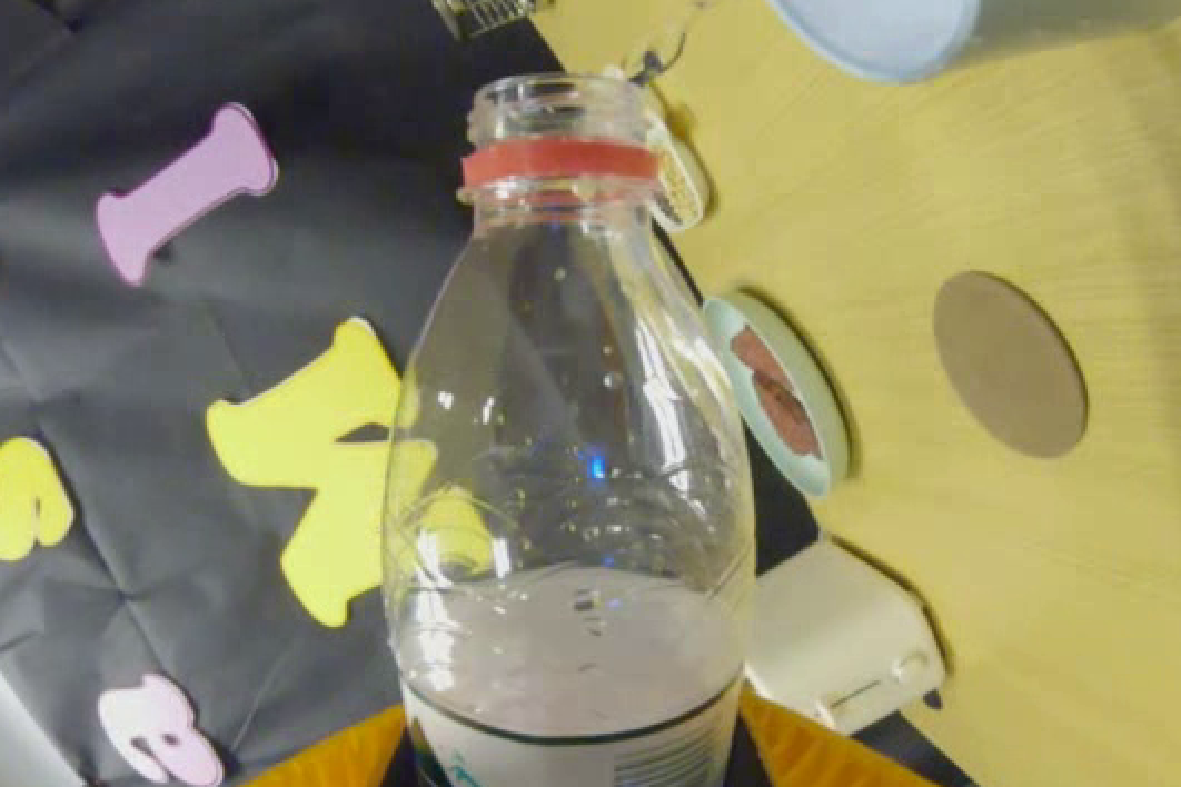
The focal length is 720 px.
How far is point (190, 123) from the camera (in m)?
0.774
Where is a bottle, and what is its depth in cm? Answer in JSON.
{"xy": [563, 548], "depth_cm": 9.3}
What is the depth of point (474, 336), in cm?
9.8
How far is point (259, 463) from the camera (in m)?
0.805
